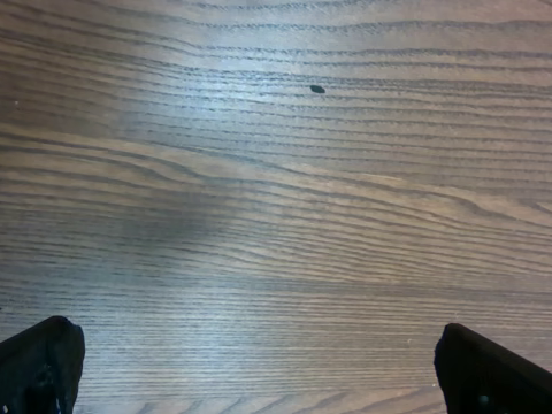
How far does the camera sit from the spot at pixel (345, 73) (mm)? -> 209 millimetres
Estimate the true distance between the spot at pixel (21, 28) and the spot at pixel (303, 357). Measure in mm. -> 247 millimetres
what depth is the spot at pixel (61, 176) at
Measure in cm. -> 17.8 centimetres
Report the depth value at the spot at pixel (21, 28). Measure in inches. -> 6.1 inches
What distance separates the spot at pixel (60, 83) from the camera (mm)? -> 166 millimetres
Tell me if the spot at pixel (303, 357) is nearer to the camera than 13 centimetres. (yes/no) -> no
